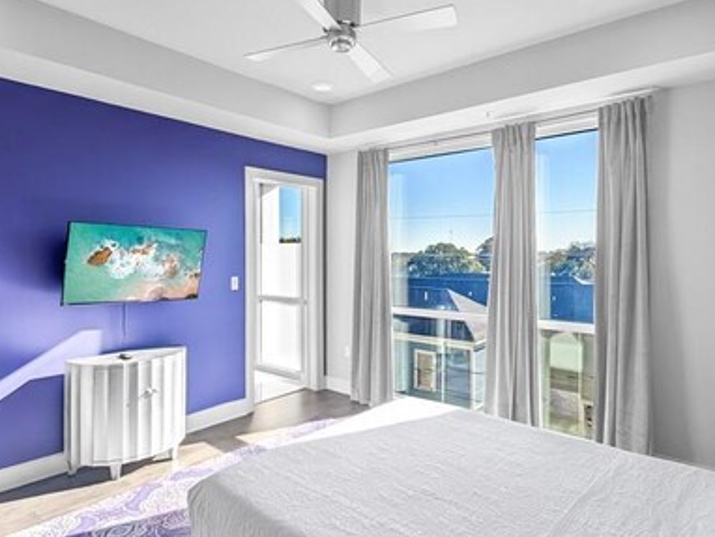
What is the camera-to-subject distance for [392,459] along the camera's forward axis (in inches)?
88.2

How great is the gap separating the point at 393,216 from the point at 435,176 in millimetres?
567

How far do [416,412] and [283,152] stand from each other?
9.76 ft

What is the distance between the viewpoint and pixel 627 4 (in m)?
2.88

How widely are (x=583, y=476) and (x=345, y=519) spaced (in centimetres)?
102

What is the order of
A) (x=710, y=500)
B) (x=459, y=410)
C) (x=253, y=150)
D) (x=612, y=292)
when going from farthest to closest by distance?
(x=253, y=150) > (x=612, y=292) > (x=459, y=410) > (x=710, y=500)

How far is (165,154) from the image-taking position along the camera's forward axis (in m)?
3.92

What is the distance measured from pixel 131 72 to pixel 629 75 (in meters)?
3.10

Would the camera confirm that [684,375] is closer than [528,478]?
No

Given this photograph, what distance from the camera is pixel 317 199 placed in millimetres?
5332

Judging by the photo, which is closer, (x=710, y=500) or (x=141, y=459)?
(x=710, y=500)

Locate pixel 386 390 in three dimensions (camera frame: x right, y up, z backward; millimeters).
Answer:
(260, -1158, -4957)

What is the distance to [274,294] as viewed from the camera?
6184 mm

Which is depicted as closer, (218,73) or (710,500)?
(710,500)

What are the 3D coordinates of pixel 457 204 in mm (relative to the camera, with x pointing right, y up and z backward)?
(879, 582, -4566)

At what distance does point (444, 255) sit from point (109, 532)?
129 inches

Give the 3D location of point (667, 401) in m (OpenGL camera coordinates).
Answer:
(2.02, -0.86, -3.49)

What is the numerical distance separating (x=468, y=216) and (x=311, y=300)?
190cm

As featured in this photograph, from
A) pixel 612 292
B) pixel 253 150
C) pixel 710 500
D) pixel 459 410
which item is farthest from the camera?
pixel 253 150

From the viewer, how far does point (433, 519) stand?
1766 millimetres

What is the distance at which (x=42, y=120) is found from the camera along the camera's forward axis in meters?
3.21

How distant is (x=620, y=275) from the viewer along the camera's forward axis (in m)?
3.51

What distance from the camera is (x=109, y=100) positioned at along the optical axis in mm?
3474
